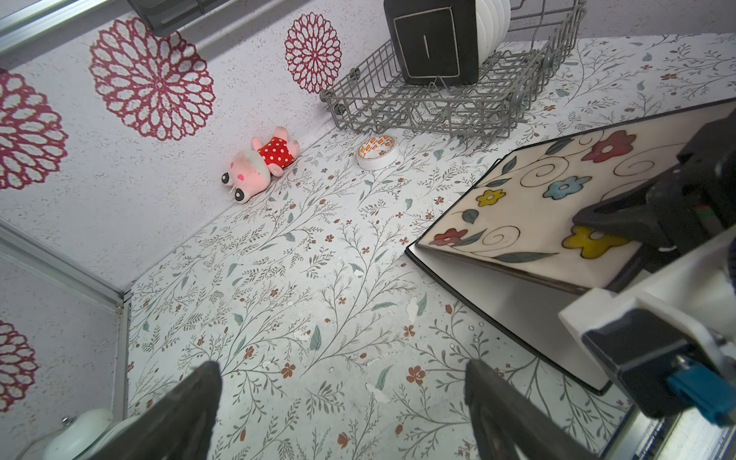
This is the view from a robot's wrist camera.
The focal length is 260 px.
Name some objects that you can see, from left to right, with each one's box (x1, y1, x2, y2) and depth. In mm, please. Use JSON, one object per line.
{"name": "pink plush toy", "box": [221, 127, 300, 203], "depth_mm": 621}
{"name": "metal dish rack", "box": [320, 0, 586, 141], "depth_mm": 780}
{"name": "white plate", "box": [476, 0, 490, 67], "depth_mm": 538}

